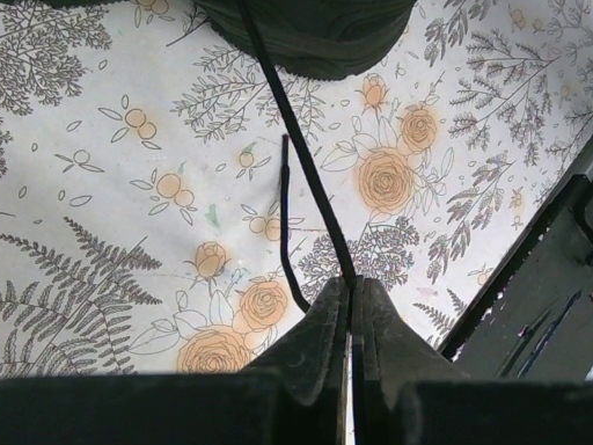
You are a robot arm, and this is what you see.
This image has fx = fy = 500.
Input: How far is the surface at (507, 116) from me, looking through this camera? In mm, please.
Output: 341
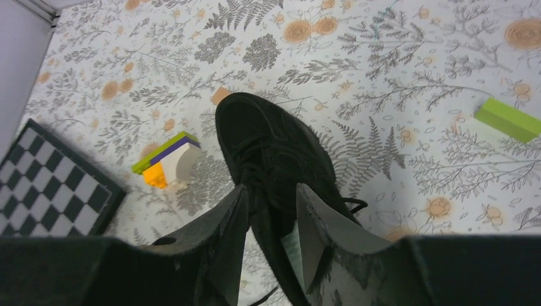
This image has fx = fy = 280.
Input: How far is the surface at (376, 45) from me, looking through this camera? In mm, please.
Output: 348
